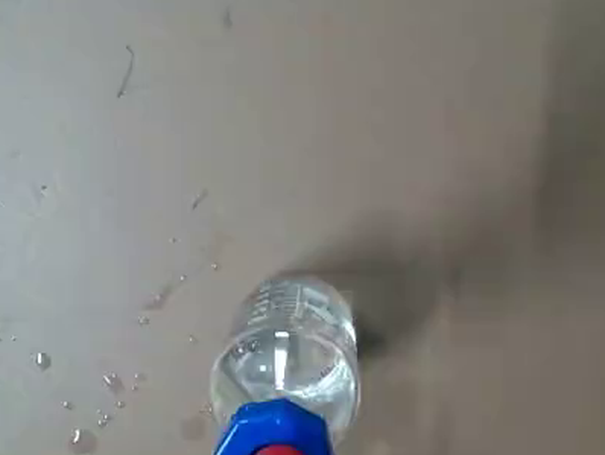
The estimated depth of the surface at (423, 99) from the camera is 24.8 cm.
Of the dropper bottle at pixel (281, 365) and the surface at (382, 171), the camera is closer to the dropper bottle at pixel (281, 365).
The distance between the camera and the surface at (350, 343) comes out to 23.5 cm.
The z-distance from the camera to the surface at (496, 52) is 24.3 cm.
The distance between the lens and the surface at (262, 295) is 25.2 cm.
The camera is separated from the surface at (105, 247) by 26.5 cm.
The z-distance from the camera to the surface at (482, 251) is 26.2 cm.
